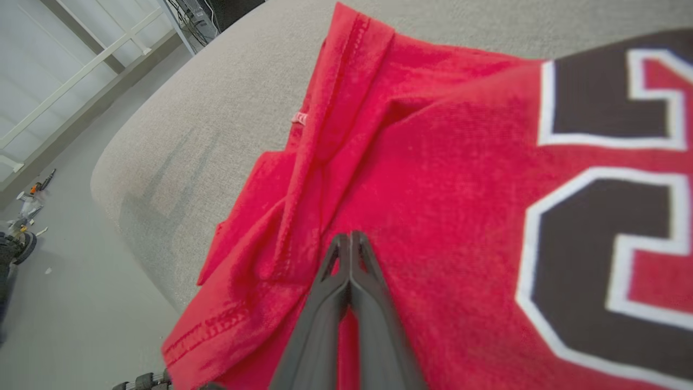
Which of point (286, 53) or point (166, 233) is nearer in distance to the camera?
point (166, 233)

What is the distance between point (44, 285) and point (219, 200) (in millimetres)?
1291

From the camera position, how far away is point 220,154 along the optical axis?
0.23 m

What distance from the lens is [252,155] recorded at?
8.10 inches

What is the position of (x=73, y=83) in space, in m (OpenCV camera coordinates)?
(-1.581, -0.779, 1.481)

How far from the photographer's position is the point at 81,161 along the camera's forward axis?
1436mm

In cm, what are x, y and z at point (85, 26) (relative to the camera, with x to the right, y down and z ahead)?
(-147.1, -107.8, 142.4)

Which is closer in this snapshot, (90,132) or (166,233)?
(166,233)

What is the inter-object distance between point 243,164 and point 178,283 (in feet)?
0.32

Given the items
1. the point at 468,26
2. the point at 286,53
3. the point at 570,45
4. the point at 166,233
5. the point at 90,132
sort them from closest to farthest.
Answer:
the point at 570,45 < the point at 468,26 < the point at 166,233 < the point at 286,53 < the point at 90,132

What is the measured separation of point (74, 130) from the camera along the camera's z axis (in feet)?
5.10

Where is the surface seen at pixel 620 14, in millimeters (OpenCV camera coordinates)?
(156, -114, 138)

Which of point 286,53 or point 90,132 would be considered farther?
point 90,132

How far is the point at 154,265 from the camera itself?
0.20 metres

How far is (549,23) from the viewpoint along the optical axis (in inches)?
6.10

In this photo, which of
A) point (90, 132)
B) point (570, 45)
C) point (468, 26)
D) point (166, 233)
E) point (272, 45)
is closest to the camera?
point (570, 45)

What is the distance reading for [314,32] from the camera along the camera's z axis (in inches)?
11.22

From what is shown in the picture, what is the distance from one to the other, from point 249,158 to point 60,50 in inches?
83.11

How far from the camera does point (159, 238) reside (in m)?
0.21

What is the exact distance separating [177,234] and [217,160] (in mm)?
67

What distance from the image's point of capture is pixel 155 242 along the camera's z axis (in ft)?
0.69

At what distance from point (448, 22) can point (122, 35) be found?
7.186ft

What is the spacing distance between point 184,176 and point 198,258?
95 millimetres
